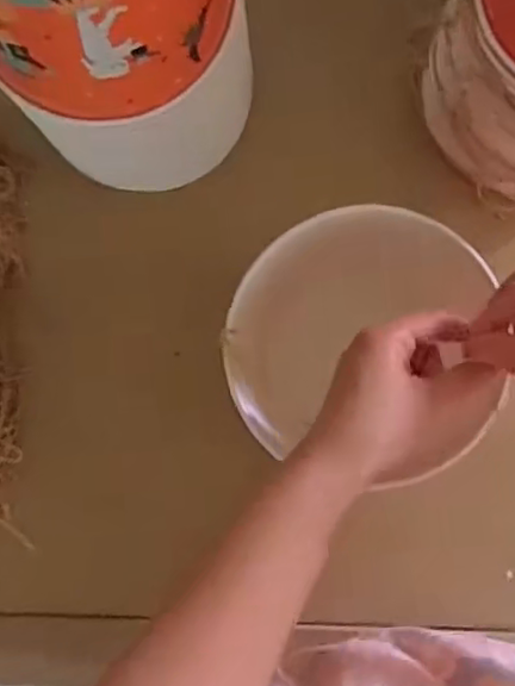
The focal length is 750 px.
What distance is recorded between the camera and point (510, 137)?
47.3cm

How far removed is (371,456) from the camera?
0.370 m

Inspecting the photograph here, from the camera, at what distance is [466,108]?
0.495 m

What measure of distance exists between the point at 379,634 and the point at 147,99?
36.6 cm

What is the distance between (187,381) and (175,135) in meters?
0.198

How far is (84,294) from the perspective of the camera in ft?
1.946

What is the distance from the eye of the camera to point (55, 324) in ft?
1.915

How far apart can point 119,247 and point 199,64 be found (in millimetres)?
195

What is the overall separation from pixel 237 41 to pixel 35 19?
0.794 feet

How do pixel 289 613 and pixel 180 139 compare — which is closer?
pixel 289 613

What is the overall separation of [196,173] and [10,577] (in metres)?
0.343

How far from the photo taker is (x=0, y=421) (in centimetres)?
54.1

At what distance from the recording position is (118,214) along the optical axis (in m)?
0.595

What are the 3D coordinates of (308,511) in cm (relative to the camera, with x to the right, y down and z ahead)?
(2.4, 8.3, 36.3)

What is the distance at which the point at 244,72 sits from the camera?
57.8 centimetres

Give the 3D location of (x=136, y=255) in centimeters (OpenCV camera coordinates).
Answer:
(-9.7, -6.9, 60.6)

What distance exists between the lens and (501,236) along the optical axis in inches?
22.35

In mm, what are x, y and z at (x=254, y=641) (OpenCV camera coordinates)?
(-2, 145, 357)

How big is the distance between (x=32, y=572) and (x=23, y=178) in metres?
0.297
